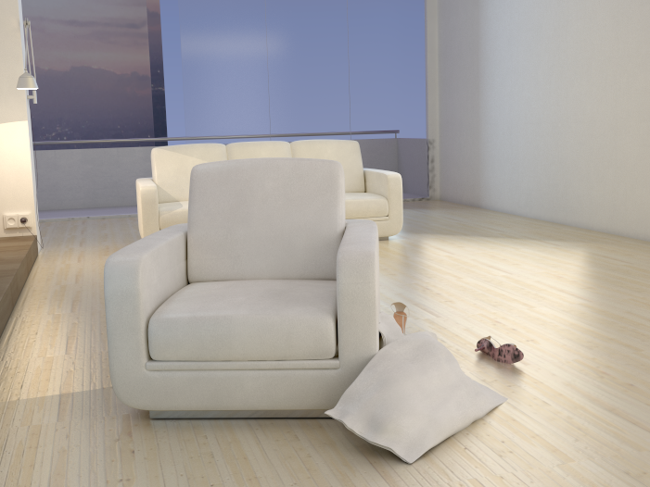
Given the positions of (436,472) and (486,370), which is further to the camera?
(486,370)

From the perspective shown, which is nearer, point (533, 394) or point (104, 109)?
point (533, 394)

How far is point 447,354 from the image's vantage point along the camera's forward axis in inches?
113

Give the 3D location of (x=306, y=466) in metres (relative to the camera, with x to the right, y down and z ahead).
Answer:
(-0.05, 0.65, 2.41)

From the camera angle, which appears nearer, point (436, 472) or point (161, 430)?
point (436, 472)

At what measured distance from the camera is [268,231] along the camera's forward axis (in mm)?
3263

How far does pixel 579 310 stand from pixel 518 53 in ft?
15.2

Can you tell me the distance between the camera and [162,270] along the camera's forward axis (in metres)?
3.00

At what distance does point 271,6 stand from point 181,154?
3.28m

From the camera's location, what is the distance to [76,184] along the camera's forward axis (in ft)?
33.8

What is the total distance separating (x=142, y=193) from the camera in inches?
251

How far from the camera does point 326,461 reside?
2437mm

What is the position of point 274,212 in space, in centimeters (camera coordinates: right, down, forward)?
(-20, -12, 327)

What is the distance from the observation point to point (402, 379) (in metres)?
2.60

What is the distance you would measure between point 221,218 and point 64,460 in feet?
3.78

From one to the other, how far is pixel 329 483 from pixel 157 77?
1553 centimetres

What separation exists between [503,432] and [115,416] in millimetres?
1327

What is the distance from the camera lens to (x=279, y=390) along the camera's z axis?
109 inches

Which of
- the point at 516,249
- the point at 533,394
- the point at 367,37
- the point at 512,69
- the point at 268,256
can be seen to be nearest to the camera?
the point at 533,394

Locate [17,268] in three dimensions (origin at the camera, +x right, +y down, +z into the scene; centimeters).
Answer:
(-189, 16, 509)

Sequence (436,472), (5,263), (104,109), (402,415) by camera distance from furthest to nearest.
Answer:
(104,109) → (5,263) → (402,415) → (436,472)

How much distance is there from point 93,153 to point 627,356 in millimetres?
8240

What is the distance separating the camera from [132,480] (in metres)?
2.35
